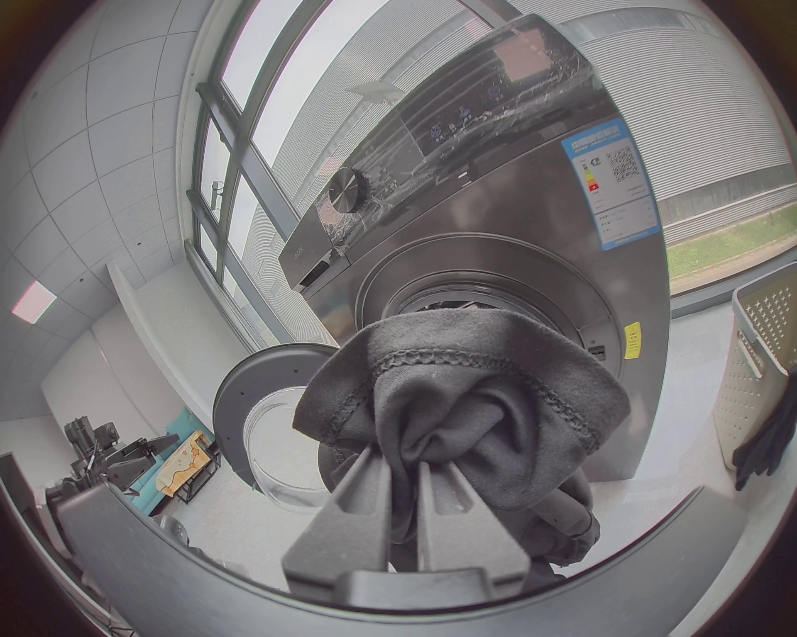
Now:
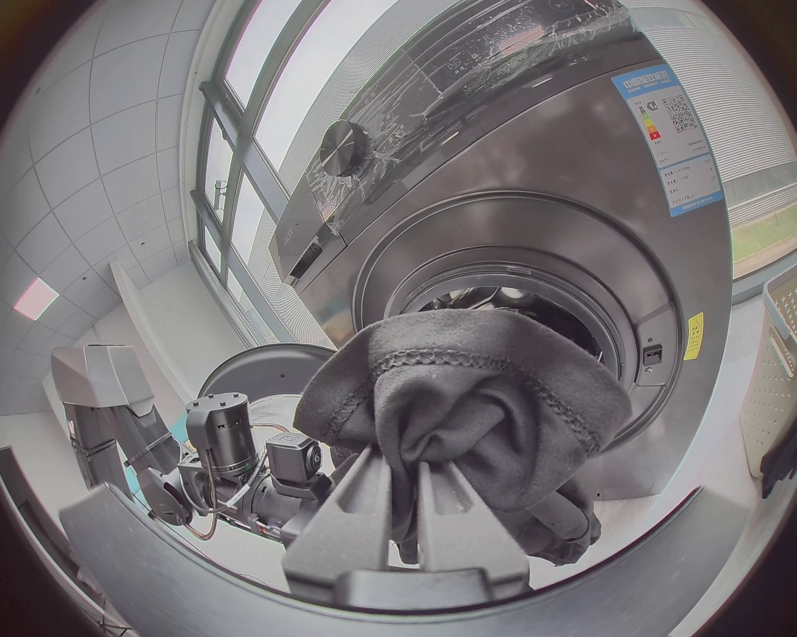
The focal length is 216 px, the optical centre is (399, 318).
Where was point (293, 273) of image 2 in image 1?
[302, 282]
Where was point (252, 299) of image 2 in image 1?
[249, 297]
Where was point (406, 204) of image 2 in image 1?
[398, 238]
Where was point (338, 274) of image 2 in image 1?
[342, 286]
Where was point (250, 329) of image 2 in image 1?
[245, 326]
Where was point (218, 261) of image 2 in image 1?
[214, 260]
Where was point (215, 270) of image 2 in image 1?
[211, 268]
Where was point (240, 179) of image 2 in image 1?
[237, 180]
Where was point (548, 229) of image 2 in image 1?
[504, 260]
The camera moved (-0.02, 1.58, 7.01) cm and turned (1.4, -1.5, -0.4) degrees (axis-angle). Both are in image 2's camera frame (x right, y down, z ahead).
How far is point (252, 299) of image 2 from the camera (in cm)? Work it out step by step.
In image 1: (249, 297)
Lens distortion: too large to triangulate
Estimated depth: about 229.9 cm
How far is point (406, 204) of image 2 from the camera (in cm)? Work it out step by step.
In image 1: (398, 238)
Lens distortion: too large to triangulate
Estimated depth: about 19.5 cm
